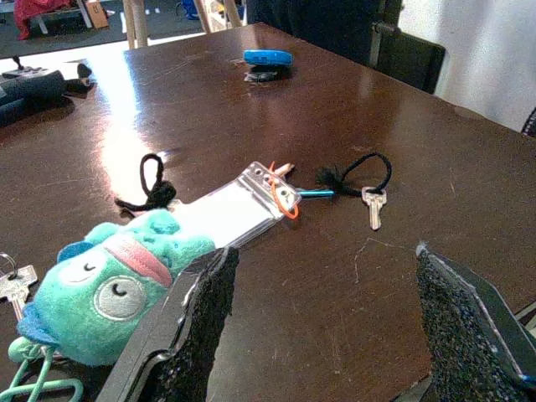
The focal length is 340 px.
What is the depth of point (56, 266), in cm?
17.6
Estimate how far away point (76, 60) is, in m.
0.56
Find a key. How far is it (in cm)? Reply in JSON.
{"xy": [373, 200], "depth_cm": 27.2}
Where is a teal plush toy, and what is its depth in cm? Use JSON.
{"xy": [92, 301], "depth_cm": 16.4}
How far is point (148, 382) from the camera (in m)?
0.06
